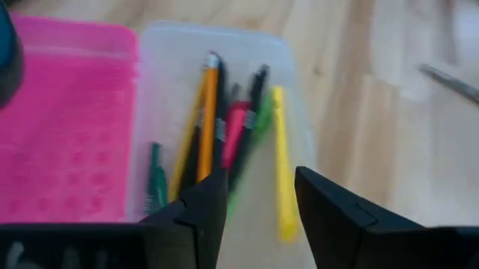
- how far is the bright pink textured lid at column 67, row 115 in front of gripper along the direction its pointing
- About 9.1 centimetres
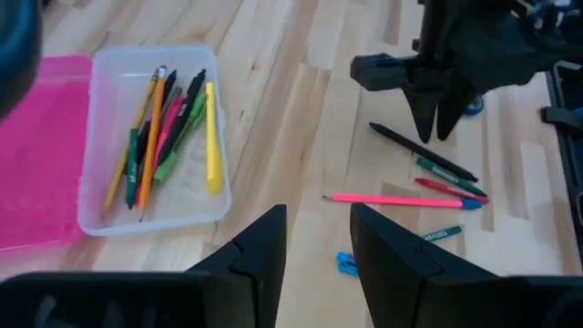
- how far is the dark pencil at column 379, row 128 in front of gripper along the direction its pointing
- About 26.7 centimetres
